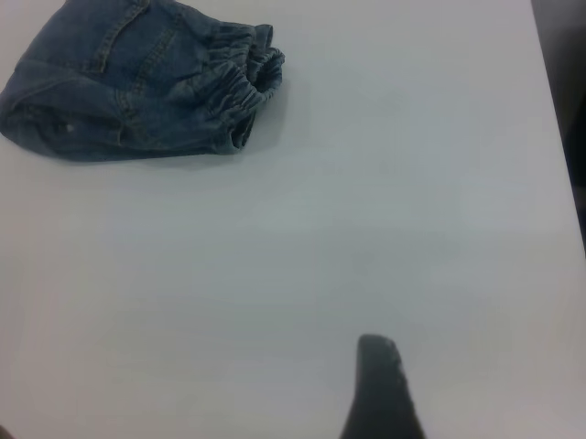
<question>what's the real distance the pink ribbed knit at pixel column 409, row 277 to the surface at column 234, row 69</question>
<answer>pink ribbed knit not visible</answer>
<question>how far between the surface at column 444, row 68 and the pants at pixel column 128, row 87</question>
<answer>roughly 31.0cm</answer>
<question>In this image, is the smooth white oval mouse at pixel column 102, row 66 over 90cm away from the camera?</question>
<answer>smooth white oval mouse not found</answer>
